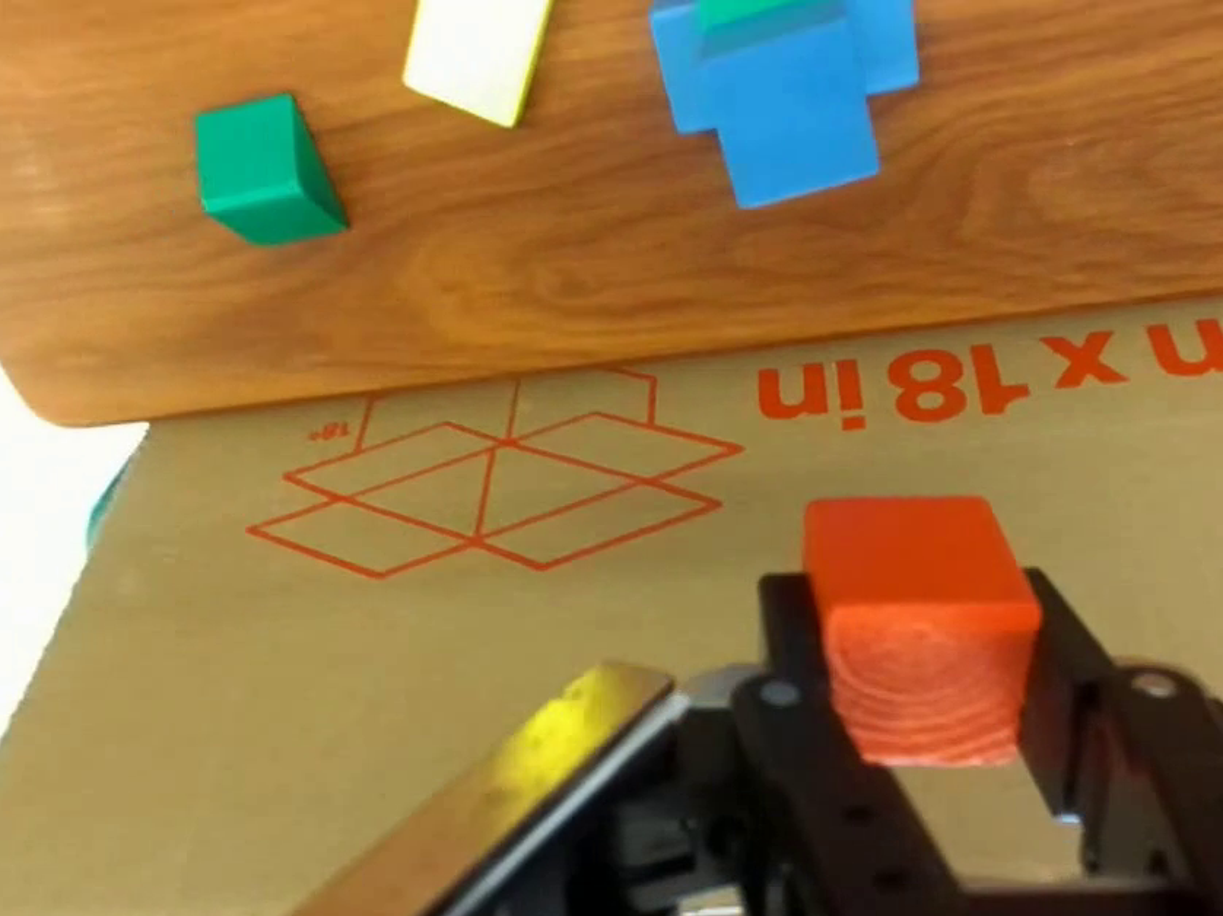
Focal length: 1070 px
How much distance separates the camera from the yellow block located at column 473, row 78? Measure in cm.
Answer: 27.6 cm
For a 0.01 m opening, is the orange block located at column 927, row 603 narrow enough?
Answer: no
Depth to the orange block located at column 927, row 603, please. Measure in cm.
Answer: 14.9 cm
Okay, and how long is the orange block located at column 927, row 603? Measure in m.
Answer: 0.042 m
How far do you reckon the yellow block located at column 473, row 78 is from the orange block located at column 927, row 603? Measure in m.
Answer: 0.203 m
